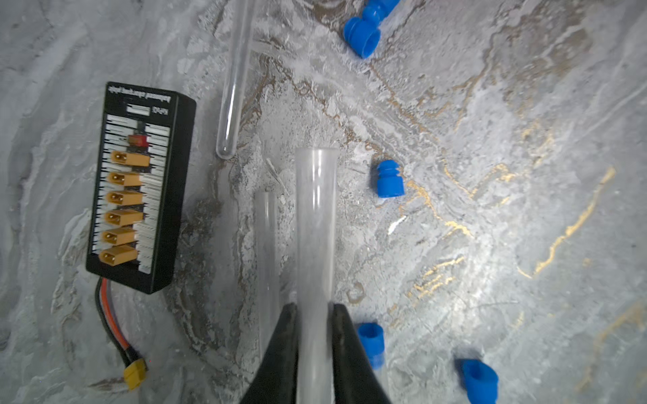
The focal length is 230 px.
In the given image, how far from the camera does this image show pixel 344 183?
15.2 centimetres

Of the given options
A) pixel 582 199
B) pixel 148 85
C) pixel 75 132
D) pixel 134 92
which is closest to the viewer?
pixel 582 199

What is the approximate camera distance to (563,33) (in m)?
0.123

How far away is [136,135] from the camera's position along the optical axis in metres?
0.169

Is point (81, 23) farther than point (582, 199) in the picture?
Yes

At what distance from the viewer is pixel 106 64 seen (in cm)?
19.8

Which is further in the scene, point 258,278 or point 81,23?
point 81,23

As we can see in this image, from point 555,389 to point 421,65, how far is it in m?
0.191

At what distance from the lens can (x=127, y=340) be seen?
0.199 meters

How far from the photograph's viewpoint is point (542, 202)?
127 mm

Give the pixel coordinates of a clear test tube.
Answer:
[316,209]

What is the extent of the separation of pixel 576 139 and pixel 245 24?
217mm

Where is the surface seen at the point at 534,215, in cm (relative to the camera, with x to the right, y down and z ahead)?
(12.2, 1.3, 12.8)

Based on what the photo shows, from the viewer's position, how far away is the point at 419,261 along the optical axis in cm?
14.2

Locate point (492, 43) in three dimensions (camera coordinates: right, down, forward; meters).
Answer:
(0.100, -0.079, 0.130)

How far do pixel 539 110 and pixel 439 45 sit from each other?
2.57 inches

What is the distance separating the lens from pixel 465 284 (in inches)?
5.39

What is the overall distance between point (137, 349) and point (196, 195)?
0.464ft
